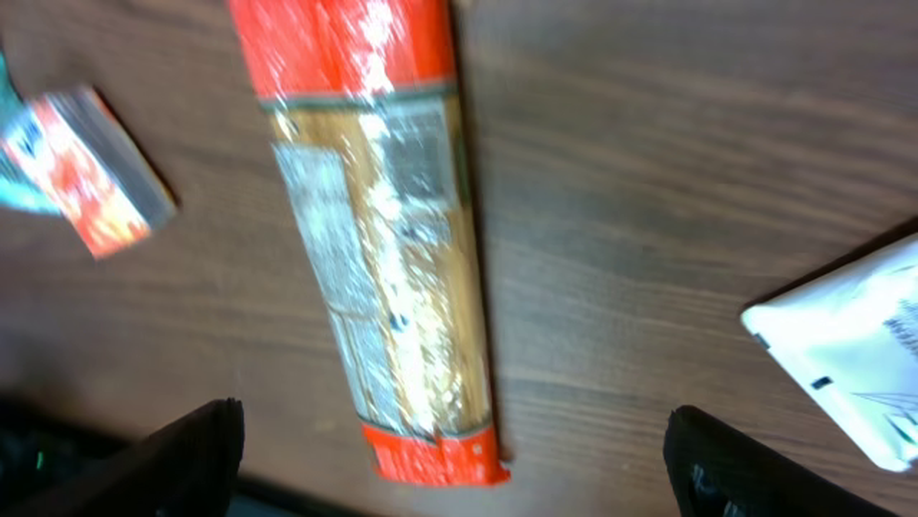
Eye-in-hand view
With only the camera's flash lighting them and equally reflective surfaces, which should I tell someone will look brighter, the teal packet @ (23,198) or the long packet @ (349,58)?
The long packet

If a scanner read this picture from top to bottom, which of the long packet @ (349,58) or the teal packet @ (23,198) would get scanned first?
The long packet

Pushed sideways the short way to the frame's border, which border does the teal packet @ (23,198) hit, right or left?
Left

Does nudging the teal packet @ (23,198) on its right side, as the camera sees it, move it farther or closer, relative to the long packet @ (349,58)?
Farther

